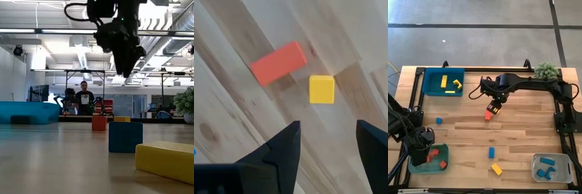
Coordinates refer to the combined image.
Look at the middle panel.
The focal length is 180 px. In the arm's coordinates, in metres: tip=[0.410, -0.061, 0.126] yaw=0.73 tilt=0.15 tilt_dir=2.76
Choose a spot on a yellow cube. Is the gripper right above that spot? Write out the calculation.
Yellow cube: at (322, 88)
Spot straight below the gripper: (328, 94)
Gap right in the image ≈ -0.008 m
Gap up in the image ≈ 0.006 m
Image right, in the arm's axes = (cos(yaw), sin(yaw)) = (cos(0.73), sin(0.73)) = (0.745, 0.667)
Image up, in the arm's axes = (-sin(yaw), cos(yaw)) = (-0.667, 0.745)
Move = gap right × image right + gap up × image up = -0.008 × (0.745, 0.667) + 0.006 × (-0.667, 0.745) = (-0.010, -0.001) m
New position = tip + move = (0.410, -0.061) + (-0.010, -0.001) = (0.400, -0.062) m
Length of the move = √((-0.010)² + (-0.001)²) = 0.010 m
Lined up (within 0.02 m)? 0.010 < 0.02, so yes
